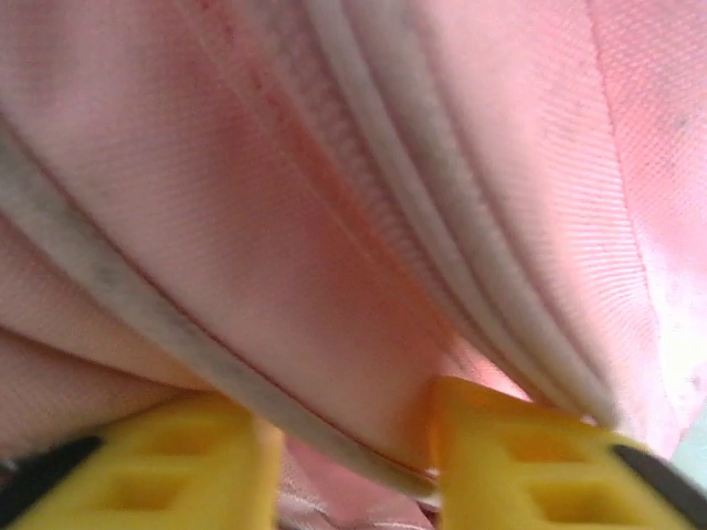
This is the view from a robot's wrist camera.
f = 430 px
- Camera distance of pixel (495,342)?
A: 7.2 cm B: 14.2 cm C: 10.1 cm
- A
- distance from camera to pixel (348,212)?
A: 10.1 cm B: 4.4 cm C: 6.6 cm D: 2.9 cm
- C
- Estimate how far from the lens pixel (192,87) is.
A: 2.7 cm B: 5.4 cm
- B
